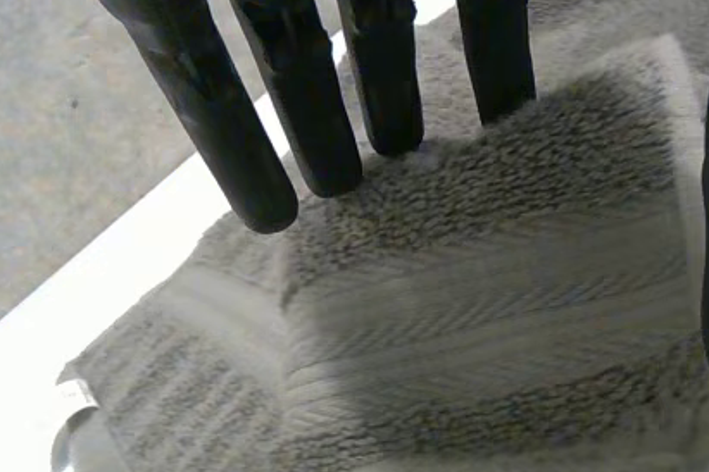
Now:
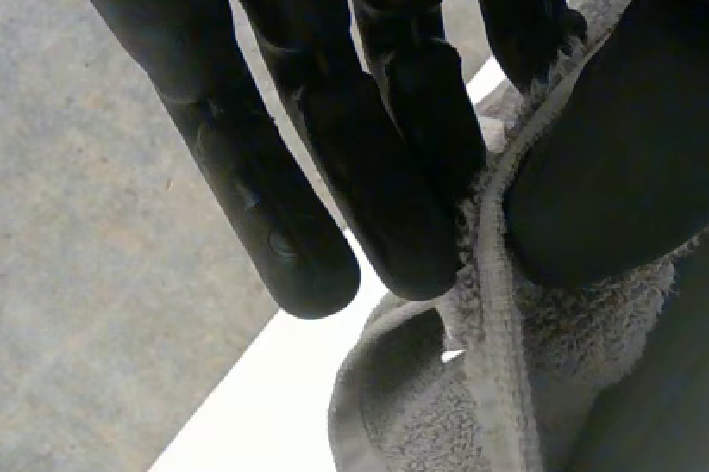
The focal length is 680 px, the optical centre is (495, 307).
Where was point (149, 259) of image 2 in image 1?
out of view
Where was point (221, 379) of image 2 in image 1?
[29, 294]
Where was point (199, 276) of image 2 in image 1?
[14, 187]
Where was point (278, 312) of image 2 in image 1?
[99, 236]
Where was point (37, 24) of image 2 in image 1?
out of view
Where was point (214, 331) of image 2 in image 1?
[26, 245]
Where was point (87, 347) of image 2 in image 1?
out of view
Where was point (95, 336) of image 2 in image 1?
out of view
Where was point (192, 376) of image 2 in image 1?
out of view
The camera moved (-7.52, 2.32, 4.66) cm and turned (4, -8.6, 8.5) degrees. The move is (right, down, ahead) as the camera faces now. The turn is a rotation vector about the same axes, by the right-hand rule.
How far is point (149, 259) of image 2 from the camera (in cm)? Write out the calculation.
Match in image 1: out of view, so can't triangulate
Depth ≈ 62.4 cm
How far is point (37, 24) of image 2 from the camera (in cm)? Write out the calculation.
Match in image 1: out of view, so can't triangulate
Depth ≈ 55.8 cm
